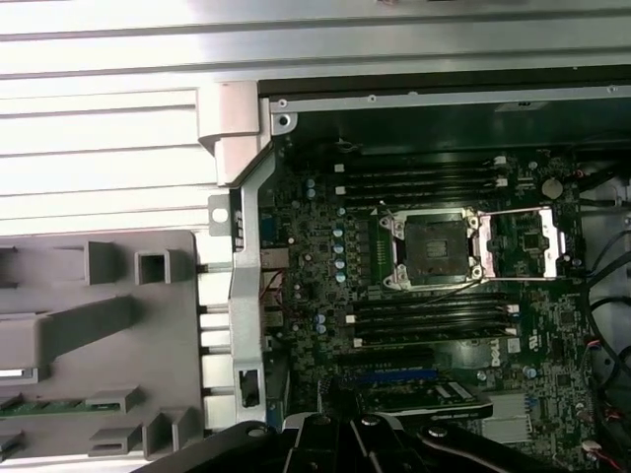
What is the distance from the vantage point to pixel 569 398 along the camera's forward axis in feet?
1.194

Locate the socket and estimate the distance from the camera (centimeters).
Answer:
(434,251), 36.3 centimeters

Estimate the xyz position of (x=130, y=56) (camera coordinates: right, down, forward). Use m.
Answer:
(-0.182, -0.184, 0.384)

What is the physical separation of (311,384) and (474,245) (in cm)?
19.8

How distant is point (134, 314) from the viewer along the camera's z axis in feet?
1.221

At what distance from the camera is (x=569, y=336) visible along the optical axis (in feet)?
1.201

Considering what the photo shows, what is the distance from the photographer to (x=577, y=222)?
1.212 ft

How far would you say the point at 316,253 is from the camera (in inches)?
14.28

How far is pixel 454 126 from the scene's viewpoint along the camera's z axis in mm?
278

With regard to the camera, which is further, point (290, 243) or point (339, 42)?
point (339, 42)

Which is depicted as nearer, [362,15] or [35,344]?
[35,344]

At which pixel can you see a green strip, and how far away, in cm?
(49, 404), 35.5 cm

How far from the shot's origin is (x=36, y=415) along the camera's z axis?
33.8 cm

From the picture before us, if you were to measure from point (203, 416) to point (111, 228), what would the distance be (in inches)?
8.01

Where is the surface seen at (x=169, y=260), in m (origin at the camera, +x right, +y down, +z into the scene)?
(-0.125, 0.016, 0.336)

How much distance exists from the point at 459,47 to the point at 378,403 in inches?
13.59

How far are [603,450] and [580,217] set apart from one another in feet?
0.714

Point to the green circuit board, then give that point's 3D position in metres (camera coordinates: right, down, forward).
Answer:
(325, 297), at (0.011, 0.051, 0.361)

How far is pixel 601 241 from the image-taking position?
384mm
